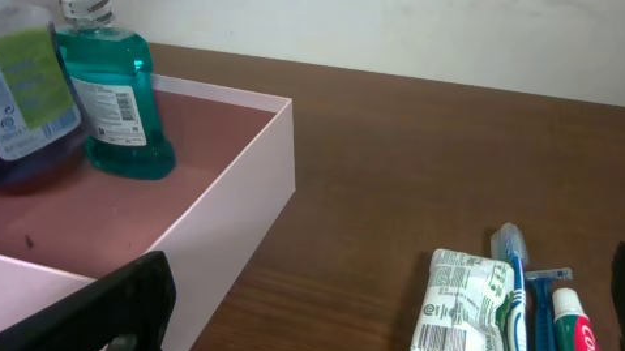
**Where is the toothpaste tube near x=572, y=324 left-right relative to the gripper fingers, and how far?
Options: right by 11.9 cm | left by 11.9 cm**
right by 11.9 cm

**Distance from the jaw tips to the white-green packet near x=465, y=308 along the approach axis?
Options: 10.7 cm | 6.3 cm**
10.7 cm

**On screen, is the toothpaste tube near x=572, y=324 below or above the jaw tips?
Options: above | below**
below

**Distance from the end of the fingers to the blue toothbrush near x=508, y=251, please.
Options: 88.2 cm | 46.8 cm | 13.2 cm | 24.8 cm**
24.8 cm

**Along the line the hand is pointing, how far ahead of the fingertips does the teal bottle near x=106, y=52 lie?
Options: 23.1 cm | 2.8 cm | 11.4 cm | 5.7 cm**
23.1 cm

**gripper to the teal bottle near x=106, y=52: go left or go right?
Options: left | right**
left

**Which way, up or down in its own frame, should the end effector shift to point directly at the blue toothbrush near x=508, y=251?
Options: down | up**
down

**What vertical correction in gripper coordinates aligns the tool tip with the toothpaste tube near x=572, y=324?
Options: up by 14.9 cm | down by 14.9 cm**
down by 14.9 cm

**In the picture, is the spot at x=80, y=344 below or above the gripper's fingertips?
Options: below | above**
below

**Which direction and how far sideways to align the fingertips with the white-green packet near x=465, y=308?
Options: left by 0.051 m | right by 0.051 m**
right by 0.051 m

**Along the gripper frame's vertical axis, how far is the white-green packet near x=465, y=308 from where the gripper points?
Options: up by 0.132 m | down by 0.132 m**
down by 0.132 m

